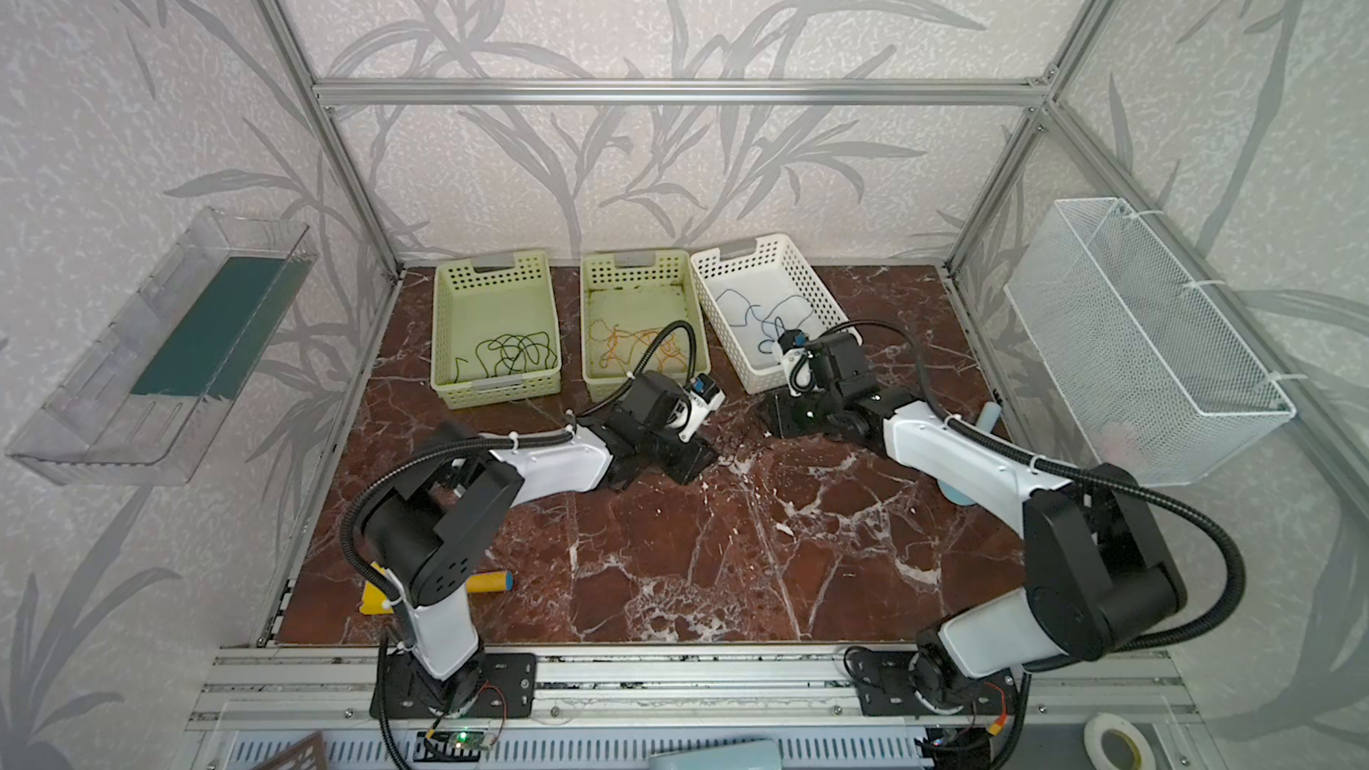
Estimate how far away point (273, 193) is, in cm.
90.3
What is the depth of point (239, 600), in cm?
82.2
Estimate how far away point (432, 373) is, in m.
0.971
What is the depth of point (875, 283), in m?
1.213
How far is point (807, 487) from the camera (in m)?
0.929
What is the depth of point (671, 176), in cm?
112.5
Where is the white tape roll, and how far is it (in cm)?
(1101, 723), 71.8 cm
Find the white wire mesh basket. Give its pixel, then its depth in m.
(1168, 390), 0.627 m
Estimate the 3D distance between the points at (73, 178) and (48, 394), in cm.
21.1
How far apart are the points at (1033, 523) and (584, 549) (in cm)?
59.3
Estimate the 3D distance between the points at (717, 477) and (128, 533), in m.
0.740
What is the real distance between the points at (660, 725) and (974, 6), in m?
1.092
